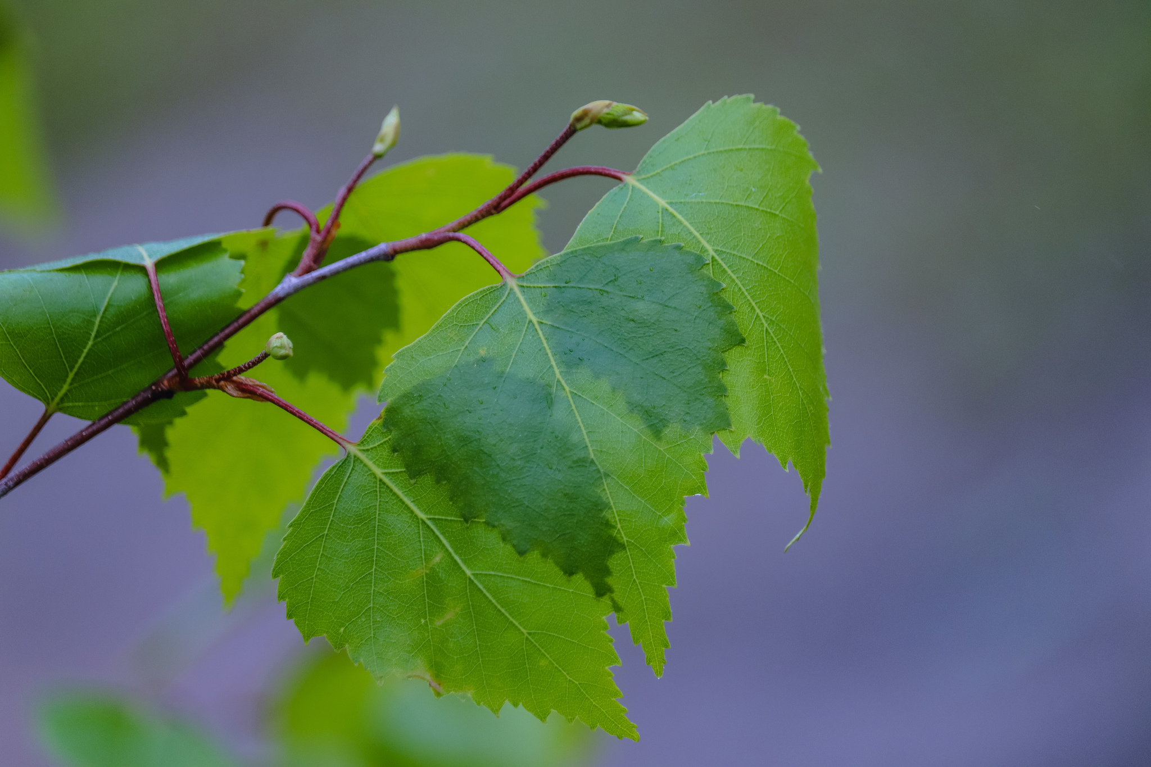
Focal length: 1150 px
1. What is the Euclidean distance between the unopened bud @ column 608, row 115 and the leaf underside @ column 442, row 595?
5.2 cm
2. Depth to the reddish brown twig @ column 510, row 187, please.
12.4 cm
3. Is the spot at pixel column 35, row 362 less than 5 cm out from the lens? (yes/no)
no
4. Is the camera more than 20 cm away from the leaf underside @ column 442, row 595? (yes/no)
no
